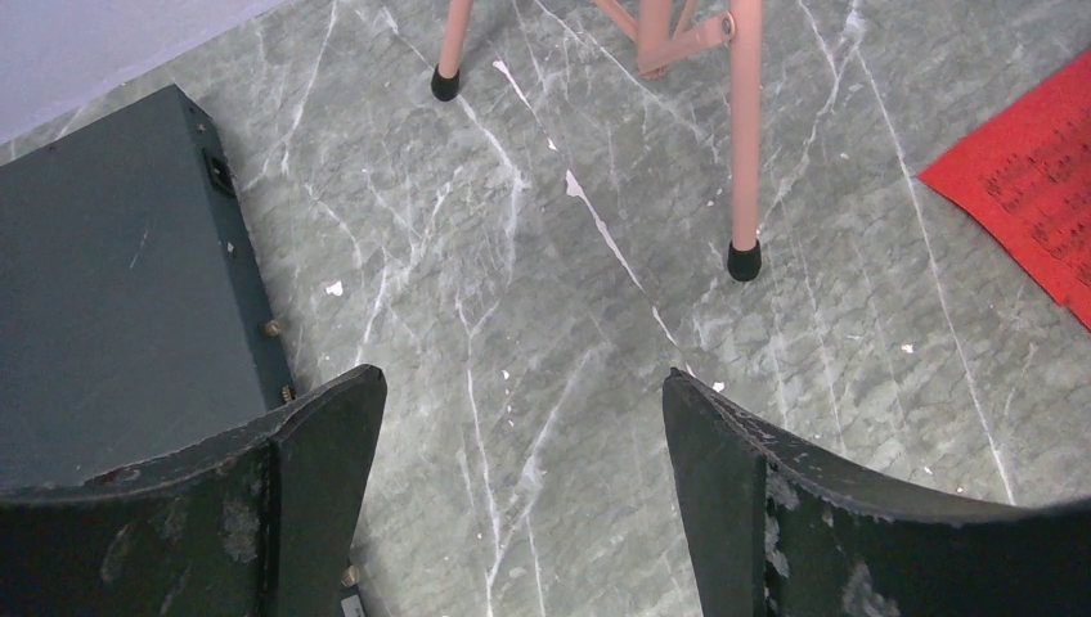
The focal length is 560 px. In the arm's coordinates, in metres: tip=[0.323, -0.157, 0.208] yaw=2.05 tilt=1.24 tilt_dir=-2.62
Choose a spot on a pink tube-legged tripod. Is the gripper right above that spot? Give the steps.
Pink tube-legged tripod: pixel (732, 26)
Going straight down, the gripper lands at: (574, 451)
Error right in the picture ≈ 0.080 m
Error up in the picture ≈ 0.160 m
Picture right, in the arm's axes = (cos(yaw), sin(yaw)) = (cos(2.05), sin(2.05)) = (-0.461, 0.887)
Picture up, in the arm's axes = (-sin(yaw), cos(yaw)) = (-0.887, -0.461)
Move = error right × picture right + error up × picture up = 0.080 × (-0.461, 0.887) + 0.160 × (-0.887, -0.461) = (-0.179, -0.003) m
New position = tip + move = (0.323, -0.157) + (-0.179, -0.003) = (0.144, -0.160) m
Distance to move = √((-0.179)² + (-0.003)²) = 0.179 m
Lined up (within 0.02 m)? 0.179 ≥ 0.02, so no
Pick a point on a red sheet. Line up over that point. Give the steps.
Red sheet: pixel (1013, 174)
Going straight down, the gripper lands at: (574, 451)
Error right in the picture ≈ 0.278 m
Error up in the picture ≈ 0.166 m
Picture right, in the arm's axes = (cos(yaw), sin(yaw)) = (cos(2.05), sin(2.05)) = (-0.461, 0.887)
Picture up, in the arm's axes = (-sin(yaw), cos(yaw)) = (-0.887, -0.461)
Move = error right × picture right + error up × picture up = 0.278 × (-0.461, 0.887) + 0.166 × (-0.887, -0.461) = (-0.275, 0.170) m
New position = tip + move = (0.323, -0.157) + (-0.275, 0.170) = (0.048, 0.013) m
Distance to move = √((-0.275)² + 0.170²) = 0.323 m
Lined up already (within 0.02 m)? 0.323 ≥ 0.02, so no
